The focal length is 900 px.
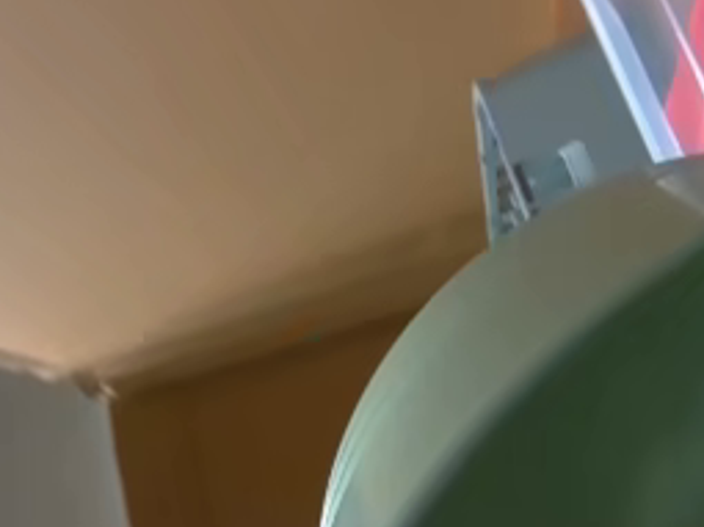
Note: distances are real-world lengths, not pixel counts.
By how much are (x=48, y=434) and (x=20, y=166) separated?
2.076m

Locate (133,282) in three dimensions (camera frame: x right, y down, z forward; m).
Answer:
(-0.245, 0.022, 0.996)

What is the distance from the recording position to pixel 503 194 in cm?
62.3

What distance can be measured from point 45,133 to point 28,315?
0.339 meters

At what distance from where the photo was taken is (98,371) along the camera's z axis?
1200 mm

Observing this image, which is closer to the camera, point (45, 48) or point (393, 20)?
point (45, 48)

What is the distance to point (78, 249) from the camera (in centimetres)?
89.3

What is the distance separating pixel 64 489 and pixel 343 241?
1859mm

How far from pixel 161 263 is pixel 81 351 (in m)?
0.221

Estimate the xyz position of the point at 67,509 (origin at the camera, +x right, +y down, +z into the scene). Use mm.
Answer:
(-826, 715, 2534)

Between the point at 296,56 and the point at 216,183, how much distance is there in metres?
0.185

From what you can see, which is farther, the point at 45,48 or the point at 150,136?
the point at 150,136

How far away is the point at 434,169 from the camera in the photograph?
938 mm

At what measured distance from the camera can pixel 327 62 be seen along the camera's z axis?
0.732 metres

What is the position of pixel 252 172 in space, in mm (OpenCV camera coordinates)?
(-95, -86, 855)

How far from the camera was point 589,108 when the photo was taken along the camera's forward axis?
57.6 cm

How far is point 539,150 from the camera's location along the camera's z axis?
0.579 meters

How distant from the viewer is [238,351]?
1.261 metres

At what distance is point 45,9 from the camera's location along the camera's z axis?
59.1 centimetres

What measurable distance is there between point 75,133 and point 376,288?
21.79 inches
